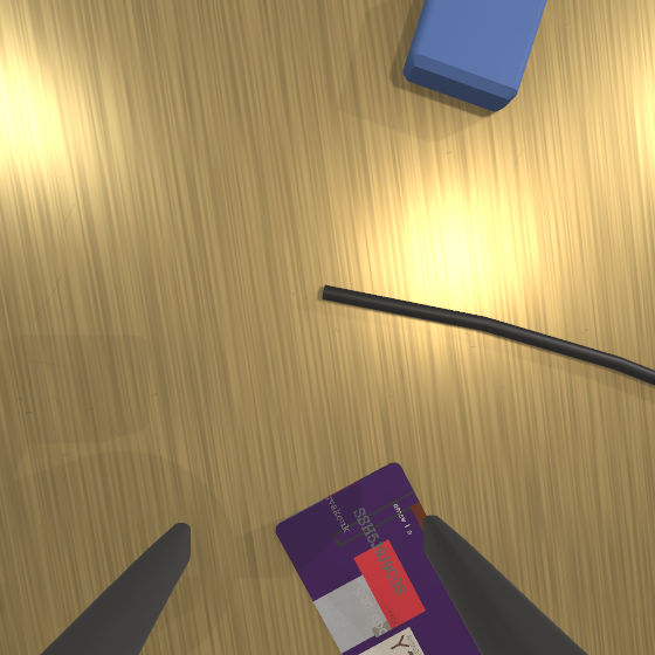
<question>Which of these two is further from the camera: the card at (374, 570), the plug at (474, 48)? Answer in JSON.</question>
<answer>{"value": "card"}</answer>
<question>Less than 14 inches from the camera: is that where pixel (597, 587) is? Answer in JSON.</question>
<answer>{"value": true}</answer>
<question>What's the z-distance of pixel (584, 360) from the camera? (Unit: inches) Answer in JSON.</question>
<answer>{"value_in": 6.1}</answer>
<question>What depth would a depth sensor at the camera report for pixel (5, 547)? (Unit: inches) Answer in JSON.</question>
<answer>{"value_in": 5.9}</answer>
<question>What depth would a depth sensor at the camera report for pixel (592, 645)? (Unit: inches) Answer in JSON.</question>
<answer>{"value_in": 6.5}</answer>
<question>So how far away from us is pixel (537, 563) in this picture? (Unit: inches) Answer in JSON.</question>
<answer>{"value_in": 6.4}</answer>
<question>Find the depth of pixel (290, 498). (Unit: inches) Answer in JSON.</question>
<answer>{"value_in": 6.1}</answer>
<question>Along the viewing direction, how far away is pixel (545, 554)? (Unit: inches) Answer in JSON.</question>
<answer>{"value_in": 6.4}</answer>
